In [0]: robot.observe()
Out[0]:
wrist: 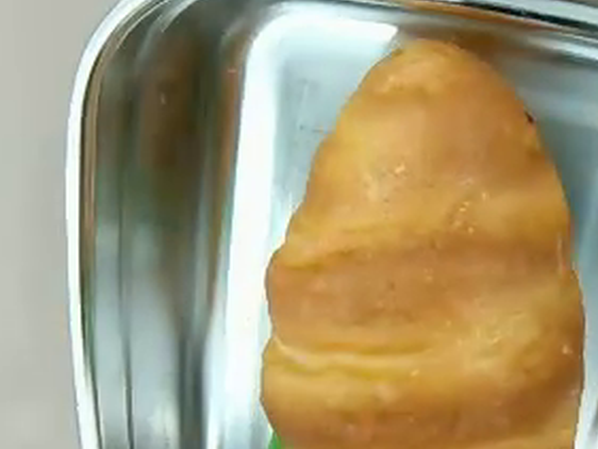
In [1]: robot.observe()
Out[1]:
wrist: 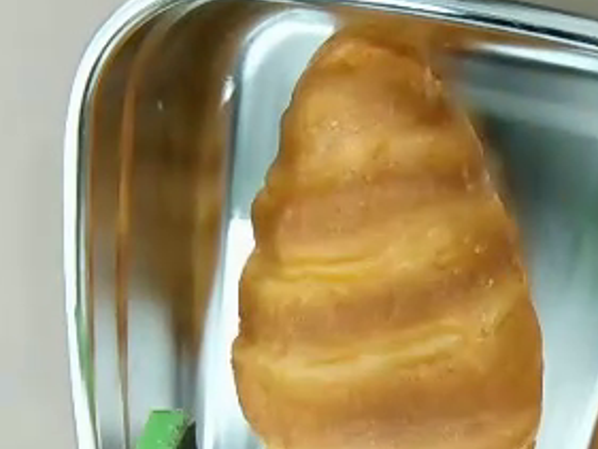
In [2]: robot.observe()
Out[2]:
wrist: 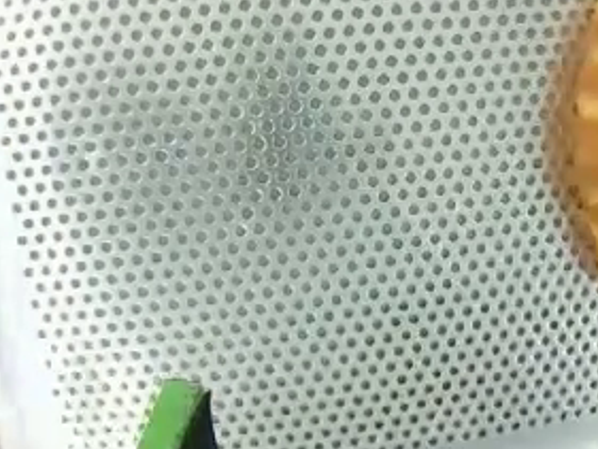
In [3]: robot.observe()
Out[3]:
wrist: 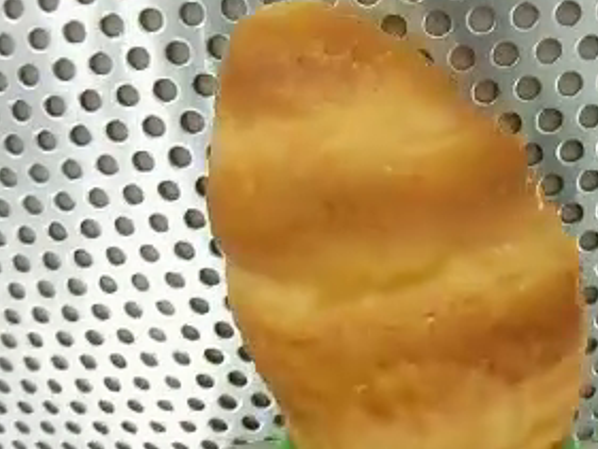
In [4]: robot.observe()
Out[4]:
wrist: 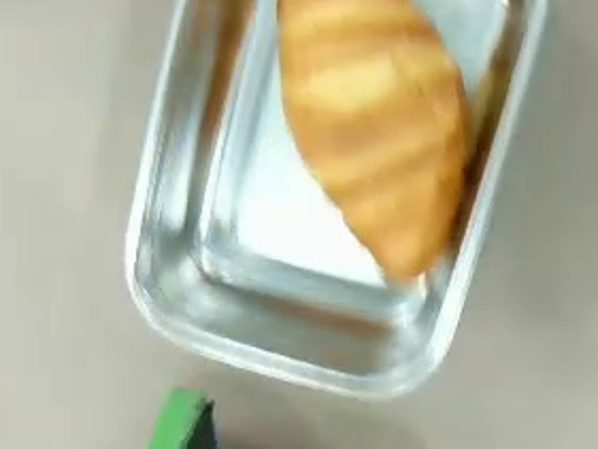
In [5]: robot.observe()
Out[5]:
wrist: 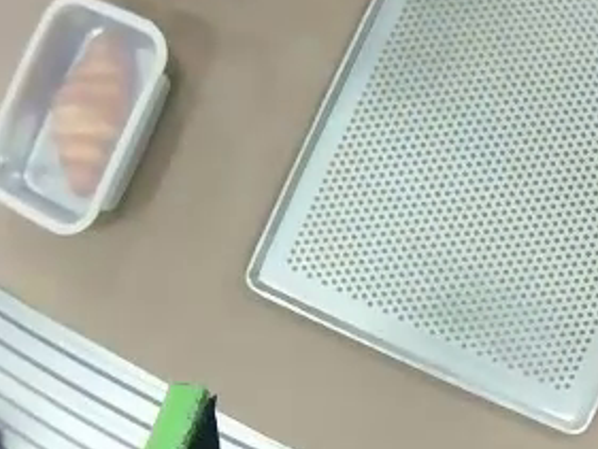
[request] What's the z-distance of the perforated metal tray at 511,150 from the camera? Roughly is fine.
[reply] 61 cm
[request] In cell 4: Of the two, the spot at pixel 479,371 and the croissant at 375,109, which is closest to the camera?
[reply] The croissant at 375,109
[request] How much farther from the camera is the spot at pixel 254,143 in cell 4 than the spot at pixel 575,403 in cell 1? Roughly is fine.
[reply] 14 cm
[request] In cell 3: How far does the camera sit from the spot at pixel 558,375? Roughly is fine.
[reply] 10 cm
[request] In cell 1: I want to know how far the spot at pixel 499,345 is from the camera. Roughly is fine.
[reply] 15 cm
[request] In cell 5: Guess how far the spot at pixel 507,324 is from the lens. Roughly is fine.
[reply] 61 cm
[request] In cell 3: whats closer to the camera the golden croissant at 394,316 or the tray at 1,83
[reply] The golden croissant
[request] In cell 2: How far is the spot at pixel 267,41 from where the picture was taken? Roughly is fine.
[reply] 31 cm
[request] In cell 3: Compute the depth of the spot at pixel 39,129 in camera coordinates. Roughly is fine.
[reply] 16 cm
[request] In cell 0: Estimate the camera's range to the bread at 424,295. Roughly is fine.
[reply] 10 cm
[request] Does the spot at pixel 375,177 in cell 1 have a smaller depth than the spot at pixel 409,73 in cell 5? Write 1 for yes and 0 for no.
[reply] 1
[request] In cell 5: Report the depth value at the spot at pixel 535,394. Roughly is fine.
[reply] 60 cm
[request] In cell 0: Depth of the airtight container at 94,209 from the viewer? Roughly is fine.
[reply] 14 cm
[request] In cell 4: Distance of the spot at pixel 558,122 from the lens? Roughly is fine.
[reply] 30 cm
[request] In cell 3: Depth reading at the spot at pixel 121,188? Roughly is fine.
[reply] 16 cm
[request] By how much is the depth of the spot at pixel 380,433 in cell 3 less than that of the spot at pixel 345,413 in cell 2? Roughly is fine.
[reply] 24 cm
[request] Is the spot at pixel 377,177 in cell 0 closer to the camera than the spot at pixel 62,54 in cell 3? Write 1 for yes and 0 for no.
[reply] 1
